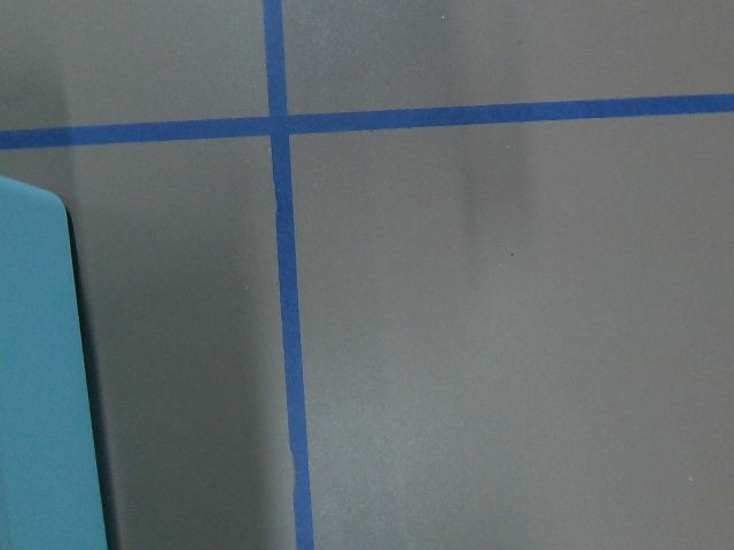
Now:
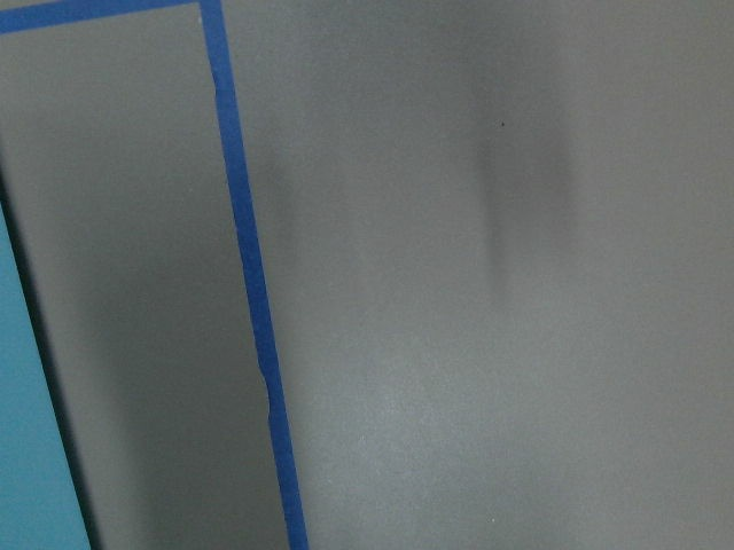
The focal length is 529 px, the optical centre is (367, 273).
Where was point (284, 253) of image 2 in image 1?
[322, 349]
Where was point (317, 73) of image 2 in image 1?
[363, 201]
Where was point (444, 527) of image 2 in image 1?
out of view
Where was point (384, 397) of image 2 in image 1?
[399, 480]
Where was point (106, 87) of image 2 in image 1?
[181, 197]
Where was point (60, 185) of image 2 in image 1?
[129, 276]
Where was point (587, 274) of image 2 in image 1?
[578, 383]
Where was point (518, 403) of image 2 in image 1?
[515, 492]
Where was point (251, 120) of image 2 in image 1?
[304, 235]
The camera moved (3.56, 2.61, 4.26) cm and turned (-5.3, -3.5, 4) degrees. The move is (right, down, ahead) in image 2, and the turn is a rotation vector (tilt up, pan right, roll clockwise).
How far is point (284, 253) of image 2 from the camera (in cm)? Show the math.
Match in image 1: (322, 349)
Lens distortion: small
Corrected for the turn = (322, 349) rotated by (5.3, 3.5, -4) degrees = (358, 301)
Shift in x = 358 - 284 = 74 px
Pixels from centre = 358 - 367 = -9 px
Depth = (focal length * move right - pixels from centre * move ahead) / shift = (529 * 3.56 - (-9) * 4.26) / 74 = (1883.24 - (-38.34)) / 74 = 1921.58 / 74 = 26.0 cm
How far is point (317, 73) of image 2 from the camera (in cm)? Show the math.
Match in image 1: (363, 201)
Lens distortion: small
Corrected for the turn = (363, 201) rotated by (5.3, 3.5, -4) degrees = (389, 150)
Shift in y = 150 - 73 = 77 px
Pixels from centre = 150 - 273 = -123 px
Depth = (focal length * move down - pixels from centre * move ahead) / shift = (529 * 2.61 - (-123) * 4.26) / 77 = (1380.69 - (-523.98)) / 77 = 1904.67 / 77 = 24.7 cm
